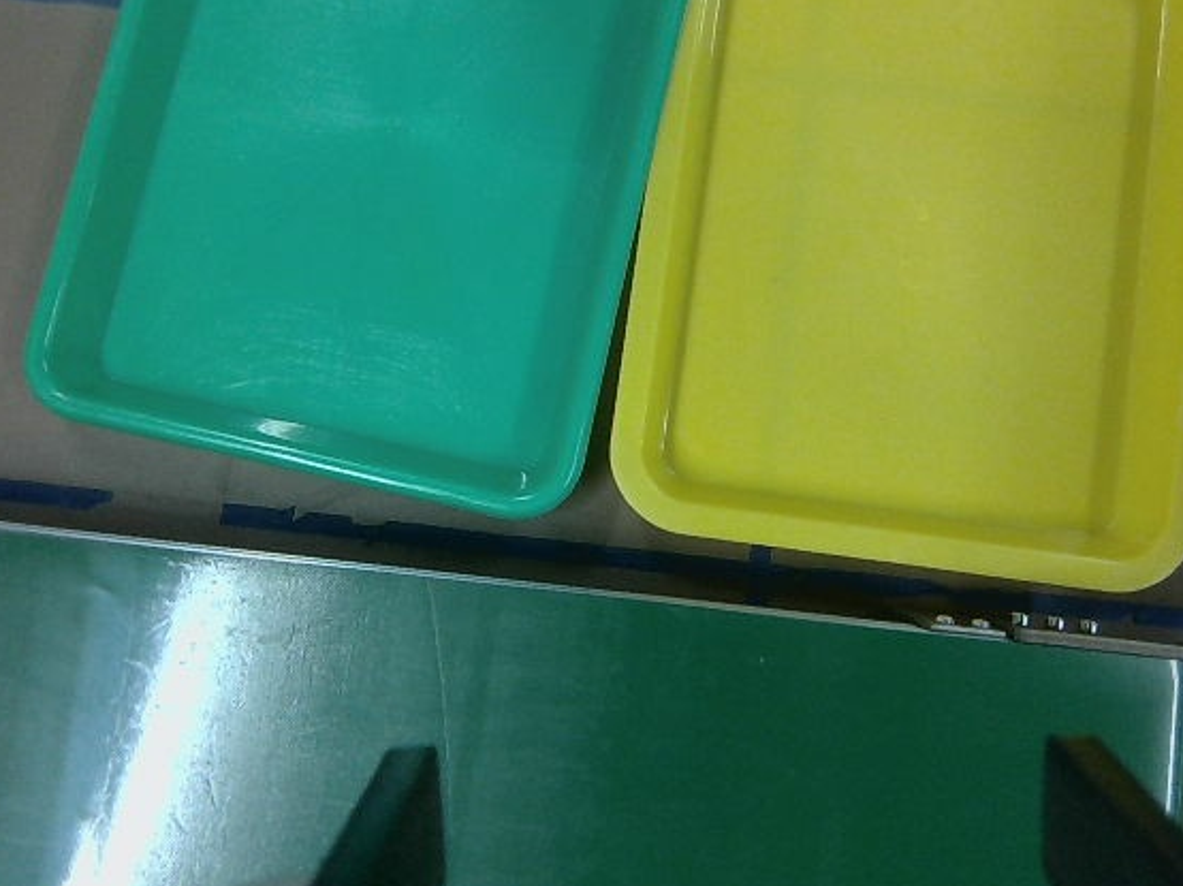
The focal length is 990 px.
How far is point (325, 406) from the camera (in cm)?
45.5
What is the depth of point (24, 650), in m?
0.379
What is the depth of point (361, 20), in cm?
46.9
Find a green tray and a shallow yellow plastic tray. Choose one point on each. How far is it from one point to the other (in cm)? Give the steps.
Green tray: pixel (342, 250), depth ≈ 46.1 cm
Shallow yellow plastic tray: pixel (925, 308), depth ≈ 46.7 cm
Difference across the image ≈ 27.3 cm
Depth difference = 46.7 − 46.1 = 0.6 cm
Distance = √(difference across the image² + depth difference²) = √(27.3² + 0.6²) = 27.3 cm
